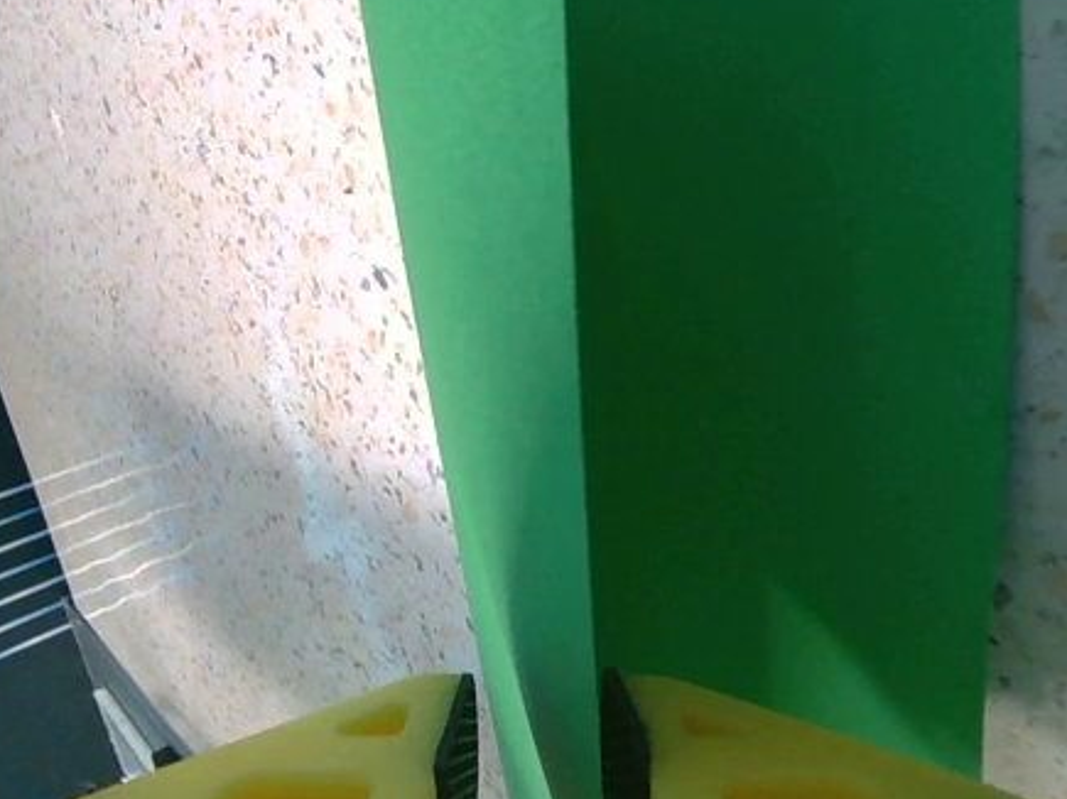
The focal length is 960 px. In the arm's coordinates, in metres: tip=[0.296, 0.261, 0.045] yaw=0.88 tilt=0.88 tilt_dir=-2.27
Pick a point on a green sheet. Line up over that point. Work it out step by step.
Green sheet: at (695, 8)
Where the gripper would land: (742, 588)
Gap right in the image ≈ -0.013 m
Gap up in the image ≈ 0.062 m
Image right, in the arm's axes = (cos(yaw), sin(yaw)) = (cos(0.88), sin(0.88)) = (0.637, 0.771)
Image up, in the arm's axes = (-sin(yaw), cos(yaw)) = (-0.771, 0.637)
Move = gap right · image right + gap up · image up = -0.013 · (0.637, 0.771) + 0.062 · (-0.771, 0.637) = (-0.056, 0.029) m
New position = tip + move = (0.296, 0.261) + (-0.056, 0.029) = (0.240, 0.290) m
Length of the move = √((-0.056)² + 0.029²) = 0.063 m
Lined up before moving (within 0.02 m)? 0.063 ≥ 0.02, so no
